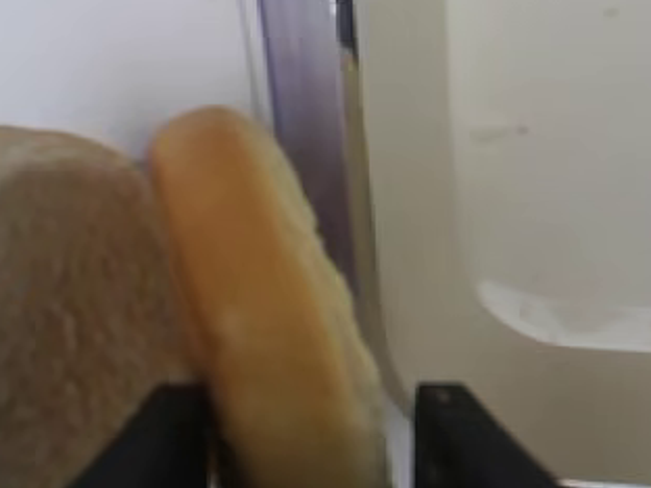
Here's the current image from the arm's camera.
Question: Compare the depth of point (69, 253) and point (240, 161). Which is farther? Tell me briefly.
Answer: Given point (69, 253) and point (240, 161), the farther one from the lens is point (69, 253).

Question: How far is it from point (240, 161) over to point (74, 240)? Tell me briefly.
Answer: The direct distance between point (240, 161) and point (74, 240) works out to 3.6 centimeters.

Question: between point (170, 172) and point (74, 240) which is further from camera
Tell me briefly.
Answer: Between point (170, 172) and point (74, 240), the one lying at greater depth is point (74, 240).

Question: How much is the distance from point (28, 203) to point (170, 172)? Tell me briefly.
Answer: The distance of point (28, 203) from point (170, 172) is about 2.3 centimeters.

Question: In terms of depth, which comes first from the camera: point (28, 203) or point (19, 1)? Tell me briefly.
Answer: The nearer to the camera, of point (28, 203) and point (19, 1), is point (28, 203).

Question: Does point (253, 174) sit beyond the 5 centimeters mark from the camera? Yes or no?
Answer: yes

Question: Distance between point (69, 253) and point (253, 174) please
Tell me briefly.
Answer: The Euclidean distance from point (69, 253) to point (253, 174) measures 3.9 centimeters.

